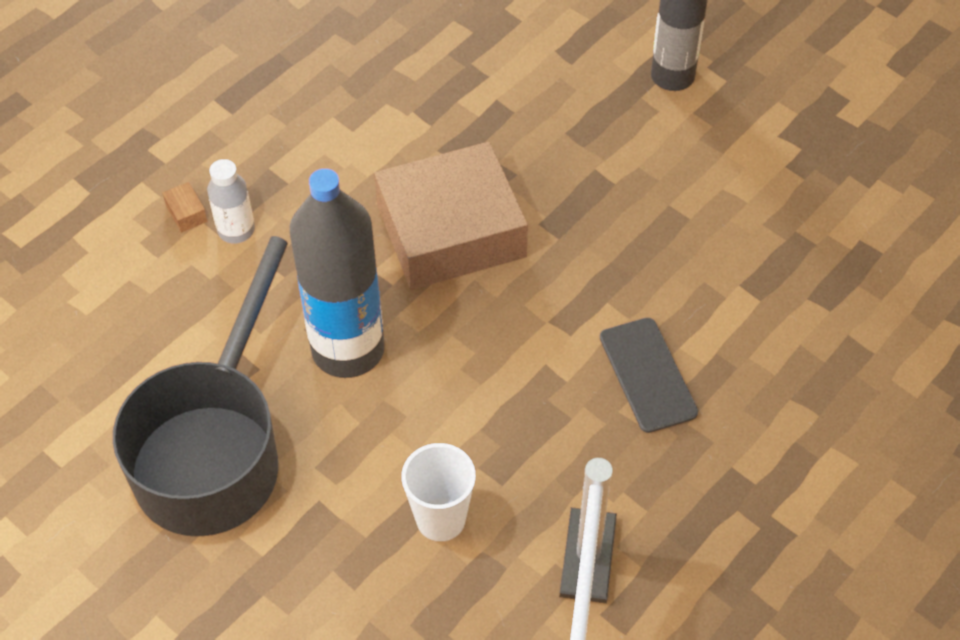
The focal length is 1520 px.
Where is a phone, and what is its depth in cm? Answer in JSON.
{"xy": [648, 375], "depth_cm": 177.2}
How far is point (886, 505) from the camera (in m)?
1.684
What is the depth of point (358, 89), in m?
2.038
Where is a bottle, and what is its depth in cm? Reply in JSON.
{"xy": [338, 279], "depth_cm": 161.9}
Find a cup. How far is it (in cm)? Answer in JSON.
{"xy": [439, 485], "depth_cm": 166.9}
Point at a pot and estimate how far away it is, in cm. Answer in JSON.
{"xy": [203, 432], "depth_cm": 173.7}
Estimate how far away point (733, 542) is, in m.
1.660
